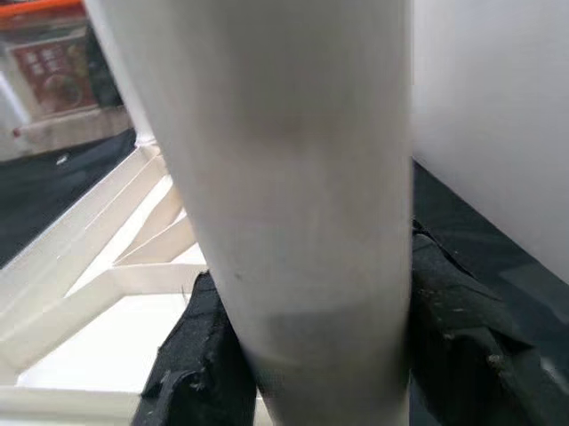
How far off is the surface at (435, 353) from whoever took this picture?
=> 61 mm
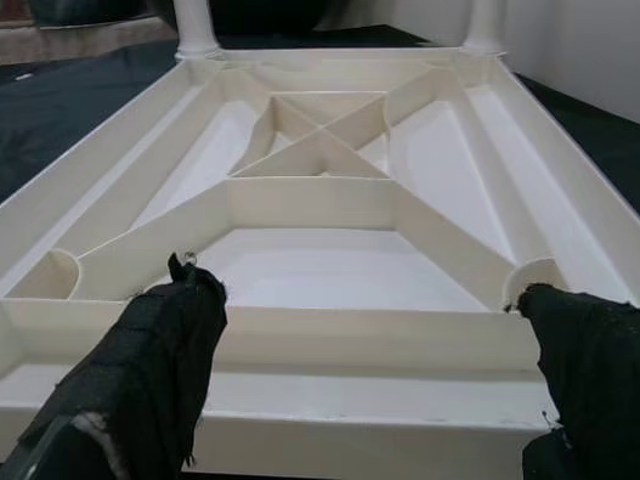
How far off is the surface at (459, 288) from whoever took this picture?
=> 210 mm
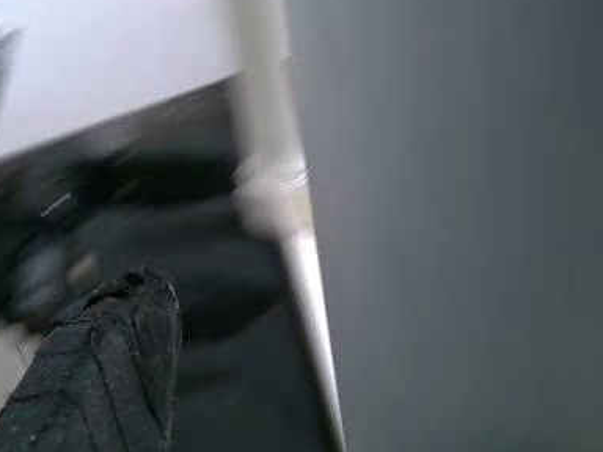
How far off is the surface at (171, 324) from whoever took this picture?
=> 93 mm
